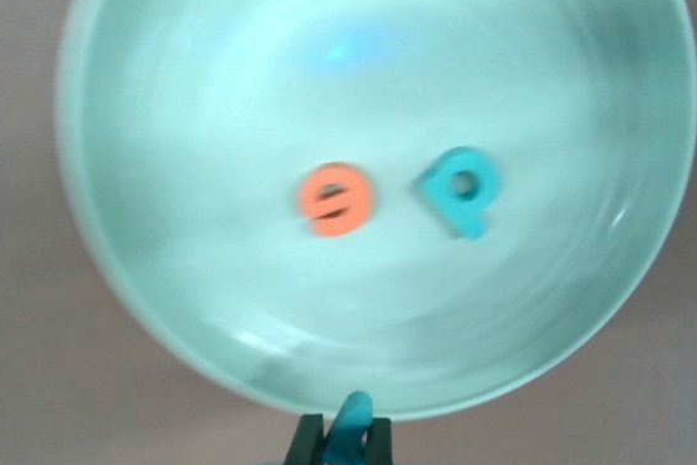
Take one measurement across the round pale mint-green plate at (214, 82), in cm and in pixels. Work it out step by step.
Physical span ~ 21.8 cm
Edges: (68, 192), (682, 192)
Span in the image = 682 - 68 = 614 px
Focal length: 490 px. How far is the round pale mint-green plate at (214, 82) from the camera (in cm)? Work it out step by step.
Depth = focal length * physical span / span in the image = 490 * 21.8 / 614 = 17.4 cm
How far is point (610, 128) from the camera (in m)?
0.17
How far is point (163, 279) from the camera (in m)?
0.18
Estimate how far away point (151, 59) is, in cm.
14.9
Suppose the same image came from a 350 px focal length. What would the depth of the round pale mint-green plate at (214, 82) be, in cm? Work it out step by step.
Depth = focal length * physical span / span in the image = 350 * 21.8 / 614 = 12.4 cm
